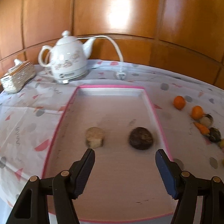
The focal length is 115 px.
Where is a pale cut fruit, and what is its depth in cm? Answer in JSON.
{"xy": [95, 137], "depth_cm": 17.9}
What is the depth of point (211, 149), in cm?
21.0
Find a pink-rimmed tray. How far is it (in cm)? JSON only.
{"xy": [148, 102], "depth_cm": 26.3}
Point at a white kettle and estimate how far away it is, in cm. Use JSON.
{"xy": [68, 64], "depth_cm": 32.1}
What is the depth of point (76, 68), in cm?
35.0
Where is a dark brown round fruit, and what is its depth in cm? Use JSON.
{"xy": [140, 138], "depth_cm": 18.5}
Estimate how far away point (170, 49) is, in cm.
41.1
